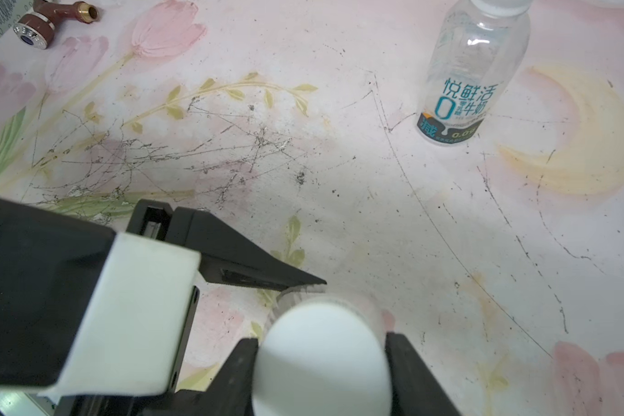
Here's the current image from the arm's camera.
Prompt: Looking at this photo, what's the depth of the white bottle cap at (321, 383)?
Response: 8.6 centimeters

